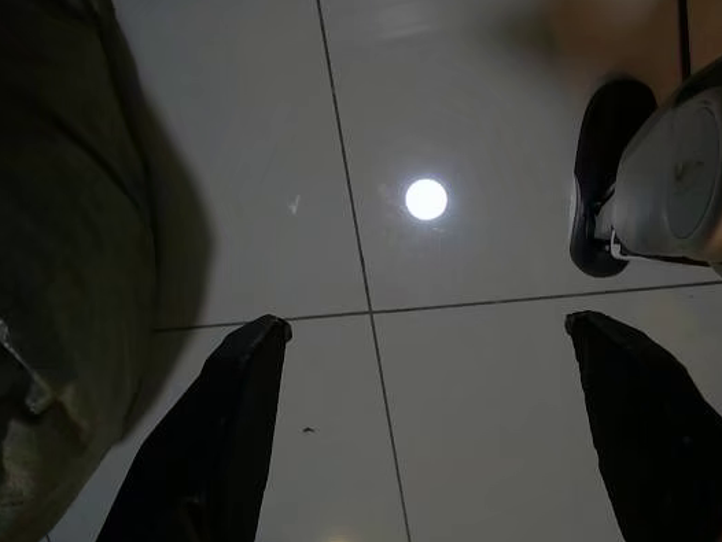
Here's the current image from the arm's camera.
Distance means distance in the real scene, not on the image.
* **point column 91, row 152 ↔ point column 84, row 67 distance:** 8 centimetres
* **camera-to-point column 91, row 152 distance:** 47 centimetres
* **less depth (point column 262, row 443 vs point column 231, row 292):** point column 262, row 443
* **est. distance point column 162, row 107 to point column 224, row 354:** 54 centimetres
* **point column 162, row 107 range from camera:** 57 centimetres
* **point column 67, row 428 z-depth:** 41 centimetres
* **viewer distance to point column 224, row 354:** 9 centimetres
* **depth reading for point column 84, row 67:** 49 centimetres
